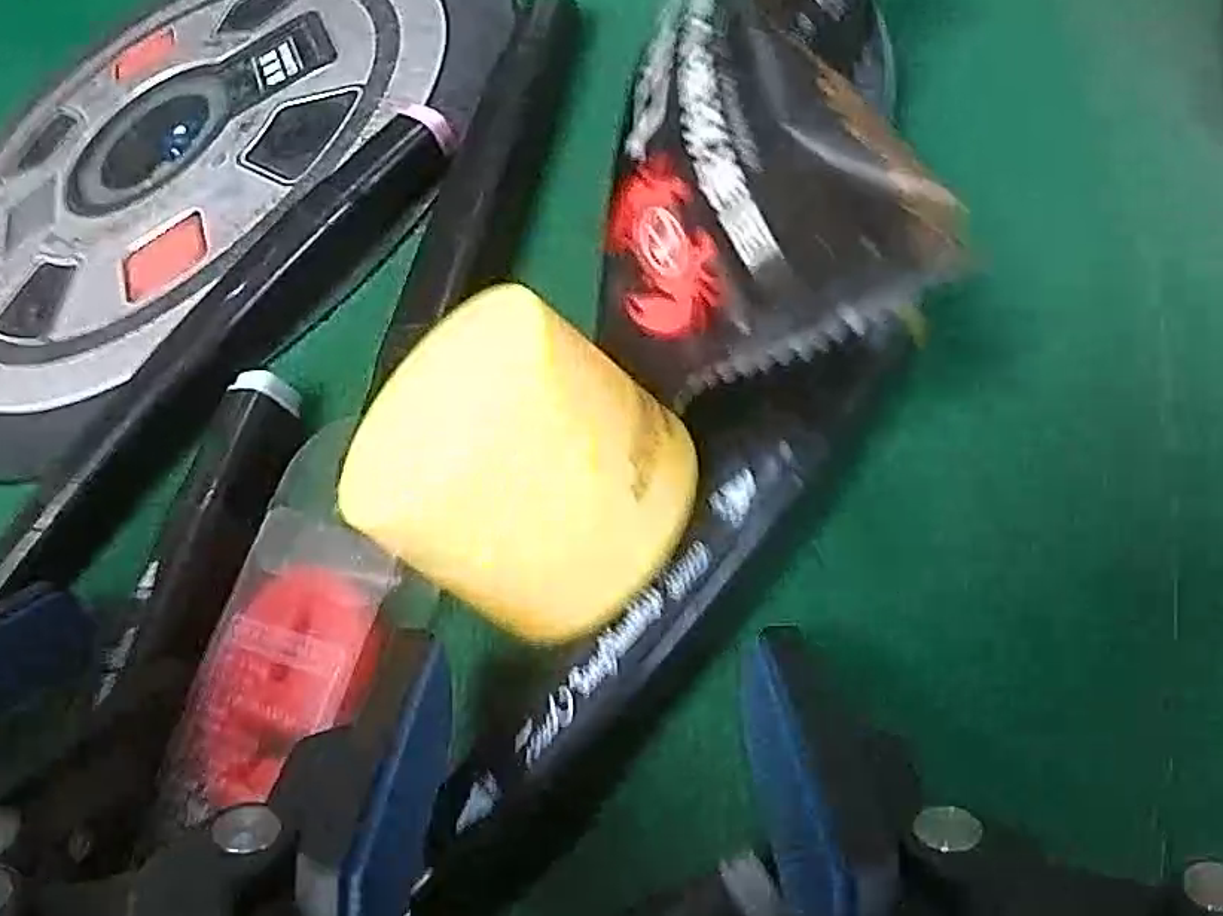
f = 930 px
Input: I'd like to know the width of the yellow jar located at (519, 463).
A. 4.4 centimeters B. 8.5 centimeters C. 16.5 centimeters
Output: A.
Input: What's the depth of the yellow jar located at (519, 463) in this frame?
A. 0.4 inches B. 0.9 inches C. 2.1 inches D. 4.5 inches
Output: D.
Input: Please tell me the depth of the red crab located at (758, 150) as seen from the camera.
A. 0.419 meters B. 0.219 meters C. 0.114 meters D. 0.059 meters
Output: C.
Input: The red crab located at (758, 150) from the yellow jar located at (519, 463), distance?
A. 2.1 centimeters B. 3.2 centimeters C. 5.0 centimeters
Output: C.
